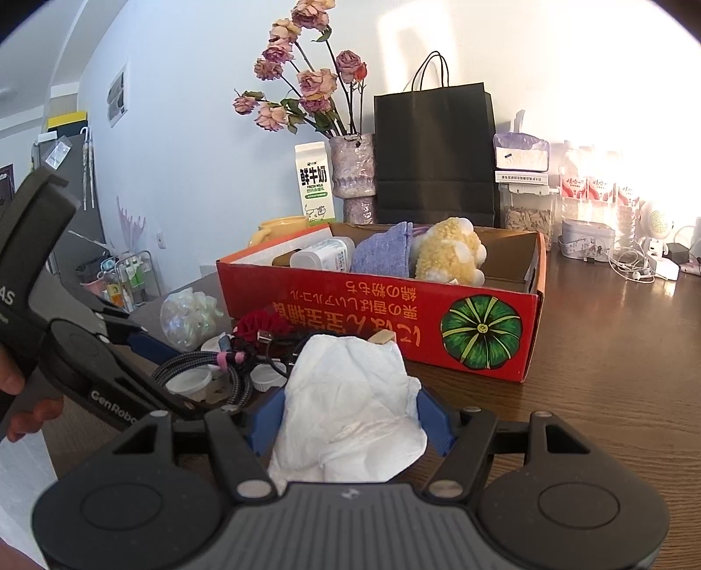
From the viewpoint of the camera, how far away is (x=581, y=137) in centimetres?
48.0

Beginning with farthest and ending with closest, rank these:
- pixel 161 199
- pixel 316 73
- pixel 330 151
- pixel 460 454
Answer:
pixel 161 199
pixel 330 151
pixel 316 73
pixel 460 454

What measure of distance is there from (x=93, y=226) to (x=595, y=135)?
311.8 centimetres

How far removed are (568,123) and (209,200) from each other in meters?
1.247

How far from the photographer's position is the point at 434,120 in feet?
1.829

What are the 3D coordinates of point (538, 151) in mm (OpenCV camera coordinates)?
(332, -294, 455)

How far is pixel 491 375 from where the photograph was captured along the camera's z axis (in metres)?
0.228

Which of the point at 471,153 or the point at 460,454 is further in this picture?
the point at 471,153

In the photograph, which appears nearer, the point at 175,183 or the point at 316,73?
the point at 316,73

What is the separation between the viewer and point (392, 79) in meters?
0.642

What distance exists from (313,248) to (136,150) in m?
1.785

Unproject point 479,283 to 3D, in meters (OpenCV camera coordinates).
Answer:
(0.112, -0.030, 0.271)

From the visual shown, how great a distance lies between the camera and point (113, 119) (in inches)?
55.83

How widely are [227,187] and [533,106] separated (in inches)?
40.92

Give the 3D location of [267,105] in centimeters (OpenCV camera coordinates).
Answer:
(-19.1, -47.5, 60.2)

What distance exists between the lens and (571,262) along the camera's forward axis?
46.7 cm

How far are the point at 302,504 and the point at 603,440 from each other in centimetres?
20.2

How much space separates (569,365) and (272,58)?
0.735 m

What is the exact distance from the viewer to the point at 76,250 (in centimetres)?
187.9

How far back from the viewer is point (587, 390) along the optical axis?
195 mm

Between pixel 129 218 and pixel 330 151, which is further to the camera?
pixel 129 218

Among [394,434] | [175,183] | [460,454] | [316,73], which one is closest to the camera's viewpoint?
[460,454]

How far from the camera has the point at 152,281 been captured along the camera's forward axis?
168.4 cm
